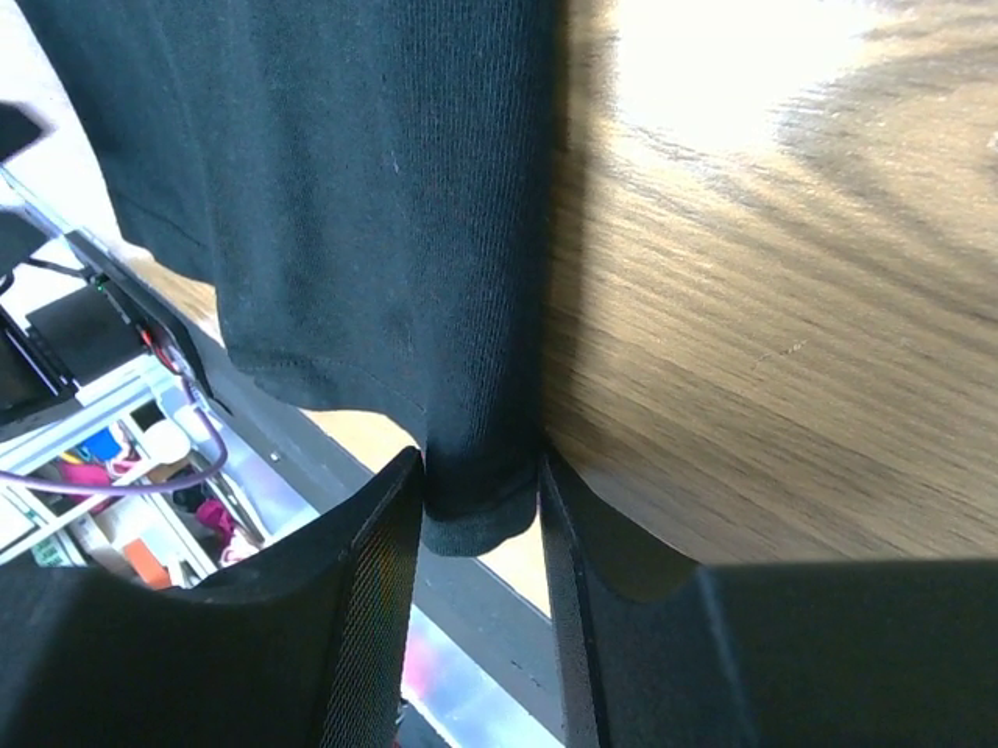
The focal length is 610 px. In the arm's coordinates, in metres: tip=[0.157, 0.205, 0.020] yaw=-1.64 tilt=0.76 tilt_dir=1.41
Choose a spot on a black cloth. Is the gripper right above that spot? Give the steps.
Black cloth: at (331, 159)
Where the gripper would land: (478, 458)
Offset right in the picture ≈ -0.048 m
Offset up in the picture ≈ 0.058 m
Picture right, in the arm's axes = (cos(yaw), sin(yaw)) = (cos(-1.64), sin(-1.64)) = (-0.069, -0.998)
Picture up, in the arm's axes = (-sin(yaw), cos(yaw)) = (0.998, -0.069)
Move = offset right · picture right + offset up · picture up = -0.048 · (-0.069, -0.998) + 0.058 · (0.998, -0.069) = (0.061, 0.044) m
New position = tip + move = (0.157, 0.205) + (0.061, 0.044) = (0.218, 0.249) m
Length of the move = √(0.061² + 0.044²) = 0.075 m
Lined up (within 0.02 m)? 0.075 ≥ 0.02, so no
